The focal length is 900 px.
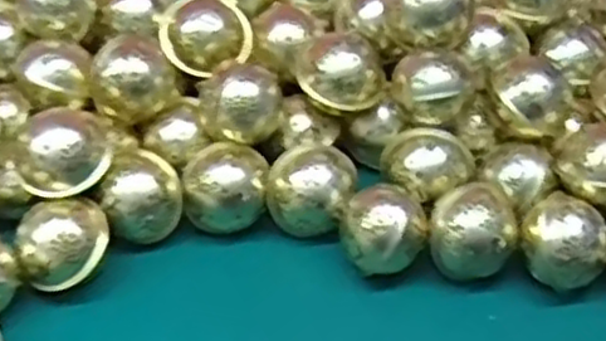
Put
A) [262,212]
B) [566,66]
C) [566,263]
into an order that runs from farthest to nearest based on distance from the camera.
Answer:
[566,66] > [262,212] > [566,263]

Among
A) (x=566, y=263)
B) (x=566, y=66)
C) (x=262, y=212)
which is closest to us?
(x=566, y=263)

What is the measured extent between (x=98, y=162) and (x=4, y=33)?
16.9cm

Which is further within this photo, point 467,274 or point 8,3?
point 8,3

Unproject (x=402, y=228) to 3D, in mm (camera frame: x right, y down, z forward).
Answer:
(63, 37, 570)

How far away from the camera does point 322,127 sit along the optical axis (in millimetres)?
659

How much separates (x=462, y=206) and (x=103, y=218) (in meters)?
0.23

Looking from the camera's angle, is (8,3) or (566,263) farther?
(8,3)

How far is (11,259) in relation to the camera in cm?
56.4

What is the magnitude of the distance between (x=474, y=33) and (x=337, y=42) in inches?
4.28

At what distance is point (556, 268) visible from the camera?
0.56 metres

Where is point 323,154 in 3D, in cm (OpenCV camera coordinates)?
(1.4, -1.1, 62.0)

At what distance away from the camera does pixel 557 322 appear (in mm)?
570

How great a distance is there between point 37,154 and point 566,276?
1.135ft

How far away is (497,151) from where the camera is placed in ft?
2.07

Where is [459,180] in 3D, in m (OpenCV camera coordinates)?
(0.108, 0.007, 0.618)

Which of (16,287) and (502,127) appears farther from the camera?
(502,127)

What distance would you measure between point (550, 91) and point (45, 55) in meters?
0.36

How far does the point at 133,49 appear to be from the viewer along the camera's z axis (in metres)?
0.65

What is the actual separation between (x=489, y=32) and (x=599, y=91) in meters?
0.09

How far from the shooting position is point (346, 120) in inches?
26.12

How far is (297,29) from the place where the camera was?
671 mm

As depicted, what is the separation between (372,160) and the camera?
2.173 feet
